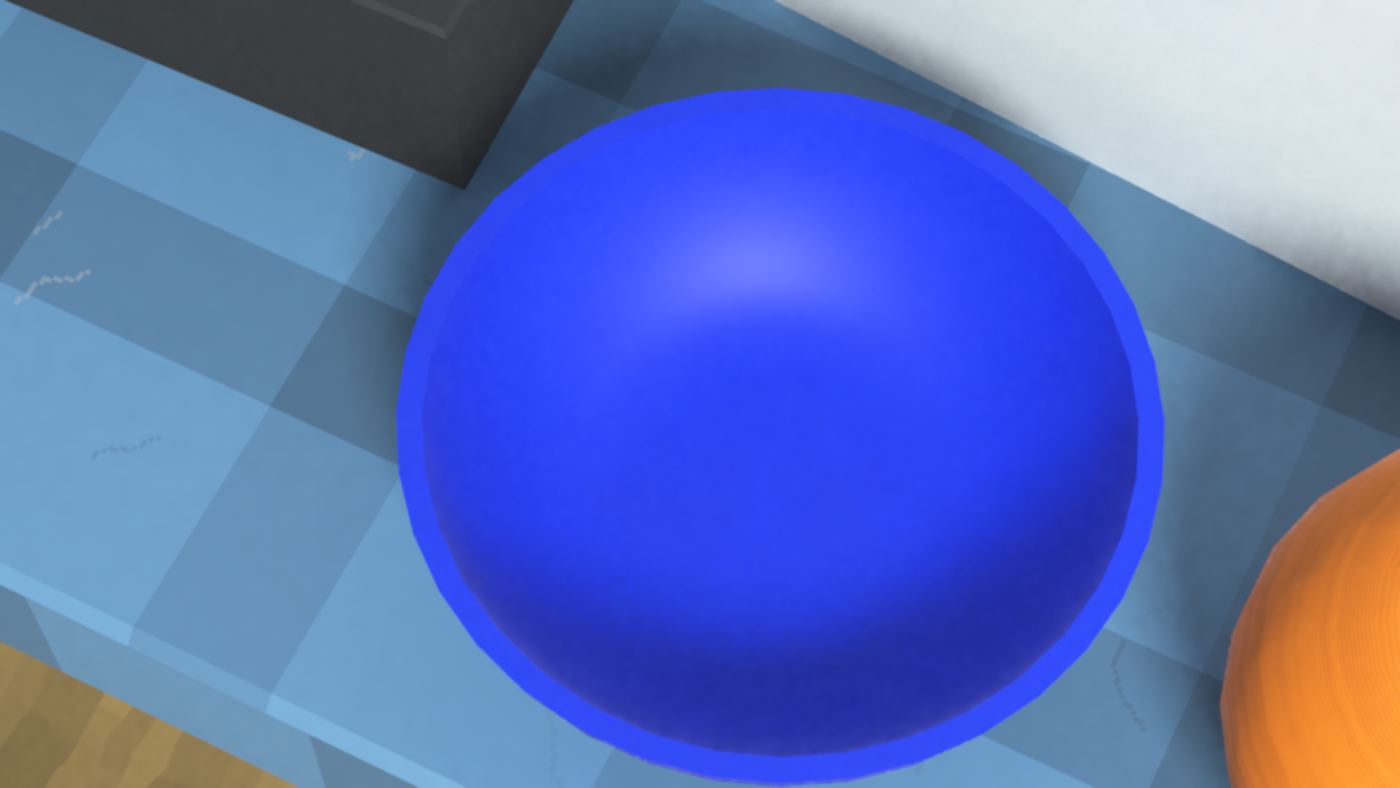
**Question:** Let me know the depth of the spot at pixel (1084, 454). I need it in centimeters. No need to be exact.
**Answer:** 37

**Question:** Depth reading at the bowl near (780, 436)? I need it in centimeters. No need to be exact.
**Answer:** 38

**Question:** Camera-to-spot at pixel (1068, 17) range? I need it in centimeters. No need to be exact.
**Answer:** 38

**Question:** Are the camera and the spot at pixel (436, 59) less than 18 centimeters apart? (yes/no)
**Answer:** No

